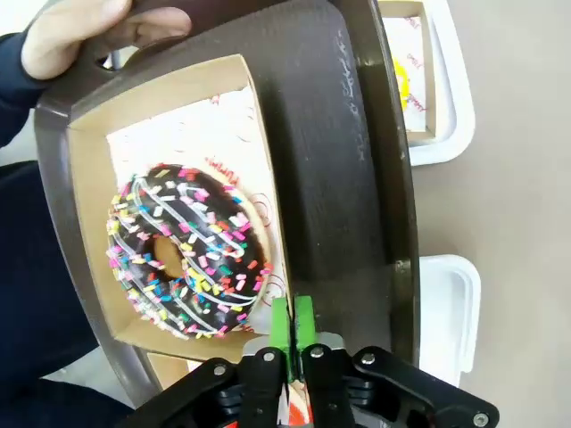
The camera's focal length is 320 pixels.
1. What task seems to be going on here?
The gripper seems to be handling an open cardboard box with a donut in it, at a dark tray that a person is holding.
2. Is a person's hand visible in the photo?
Yes, a hand is visible in the top left corner.
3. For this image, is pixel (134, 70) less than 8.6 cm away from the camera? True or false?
False.
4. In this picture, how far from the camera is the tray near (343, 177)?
15.8 cm.
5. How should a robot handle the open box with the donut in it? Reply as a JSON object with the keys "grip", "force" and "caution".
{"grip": "pinch a side wall of the cardboard box", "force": "gentle", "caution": "keep the box level and avoid touching the icing"}
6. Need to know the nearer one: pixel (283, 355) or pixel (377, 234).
Pixel (283, 355).
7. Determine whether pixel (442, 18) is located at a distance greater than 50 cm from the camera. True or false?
False.
